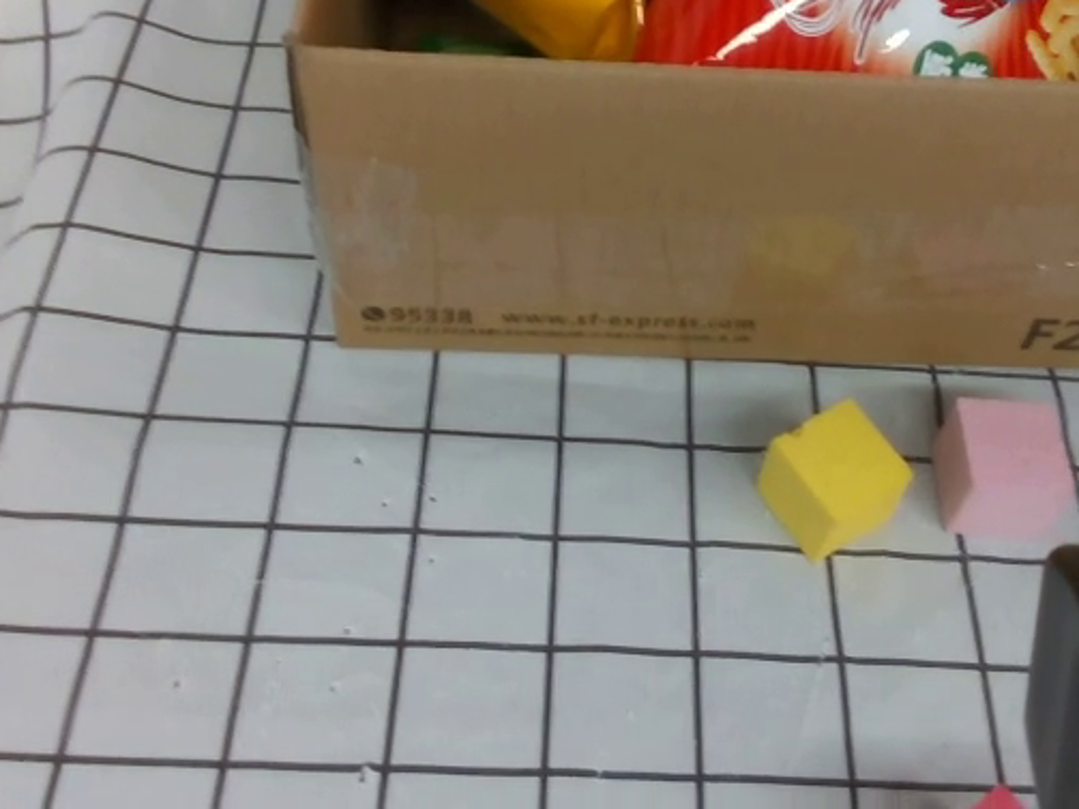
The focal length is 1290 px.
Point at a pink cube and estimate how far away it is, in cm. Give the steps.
Location: (1007, 481)
Edge pixels: (935, 464), (1072, 474)
Span in pixels = sqrt((1072 - 935)**2 + (474 - 464)**2) = 137 px
Actual span ~ 4.7 cm
Distance = focal length * actual span / span in pixels = 1290 * 4.7 / 137 = 44.3 cm
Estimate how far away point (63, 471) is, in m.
0.449
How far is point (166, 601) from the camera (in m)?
0.424
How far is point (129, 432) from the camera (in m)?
0.461
